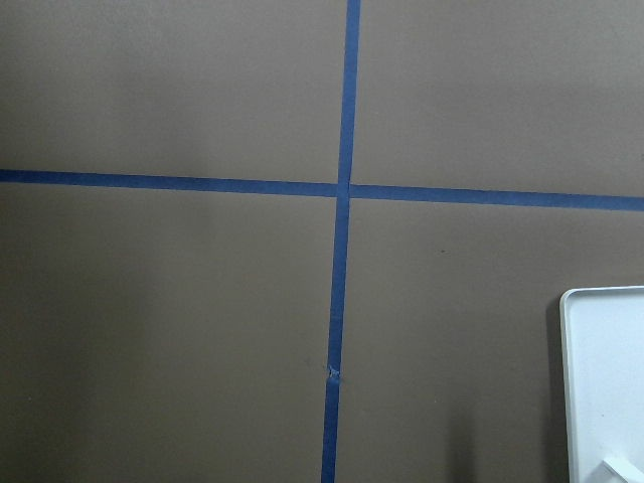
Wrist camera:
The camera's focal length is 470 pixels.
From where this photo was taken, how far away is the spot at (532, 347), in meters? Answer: 0.323 meters
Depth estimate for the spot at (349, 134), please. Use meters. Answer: 0.339 meters
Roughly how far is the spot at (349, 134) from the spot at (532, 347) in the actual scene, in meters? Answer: 0.197 meters
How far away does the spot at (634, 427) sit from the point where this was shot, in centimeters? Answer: 31.4 centimeters
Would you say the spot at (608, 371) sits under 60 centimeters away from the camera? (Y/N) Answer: Y
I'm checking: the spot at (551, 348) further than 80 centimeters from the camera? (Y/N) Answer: N
